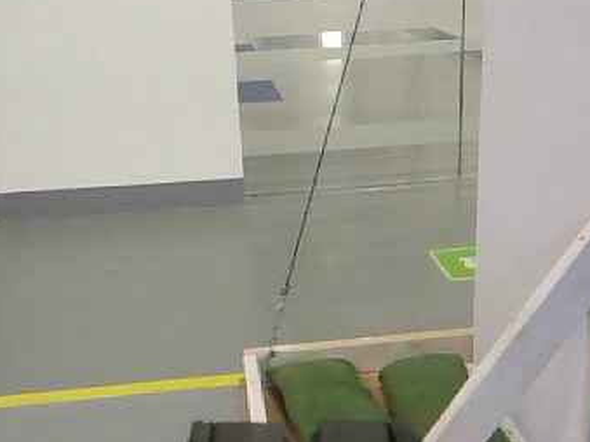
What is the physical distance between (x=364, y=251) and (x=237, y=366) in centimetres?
89.8

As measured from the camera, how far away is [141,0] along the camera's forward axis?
3.308 m

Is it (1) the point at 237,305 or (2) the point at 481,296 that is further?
(1) the point at 237,305

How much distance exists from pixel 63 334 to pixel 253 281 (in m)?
0.619

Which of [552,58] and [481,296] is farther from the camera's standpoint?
[481,296]

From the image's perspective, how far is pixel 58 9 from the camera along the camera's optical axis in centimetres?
328.5

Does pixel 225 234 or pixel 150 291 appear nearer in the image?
pixel 150 291

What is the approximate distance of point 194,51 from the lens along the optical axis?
3381 mm

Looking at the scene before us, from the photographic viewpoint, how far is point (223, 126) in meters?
3.473

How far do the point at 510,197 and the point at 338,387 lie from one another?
21.40 inches

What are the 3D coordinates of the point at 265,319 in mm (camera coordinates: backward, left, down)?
(-2465, 85, 283)

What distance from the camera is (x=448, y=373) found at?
189.4 cm

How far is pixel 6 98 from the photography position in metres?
3.353

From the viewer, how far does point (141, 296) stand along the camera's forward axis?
104.55 inches

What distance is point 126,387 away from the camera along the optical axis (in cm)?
211.8

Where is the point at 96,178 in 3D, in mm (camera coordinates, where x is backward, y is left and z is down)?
(-3481, 797, -171)

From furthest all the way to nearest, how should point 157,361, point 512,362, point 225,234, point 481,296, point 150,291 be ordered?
point 225,234 → point 150,291 → point 157,361 → point 481,296 → point 512,362

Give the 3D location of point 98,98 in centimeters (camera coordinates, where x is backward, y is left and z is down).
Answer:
(-339.2, 76.6, -47.7)

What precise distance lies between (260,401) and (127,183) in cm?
186.4

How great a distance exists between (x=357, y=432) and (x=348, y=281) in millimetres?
2616

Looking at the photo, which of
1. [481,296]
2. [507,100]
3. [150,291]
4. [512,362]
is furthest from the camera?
[150,291]

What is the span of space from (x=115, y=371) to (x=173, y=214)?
51.39 inches

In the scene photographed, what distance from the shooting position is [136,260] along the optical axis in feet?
9.756
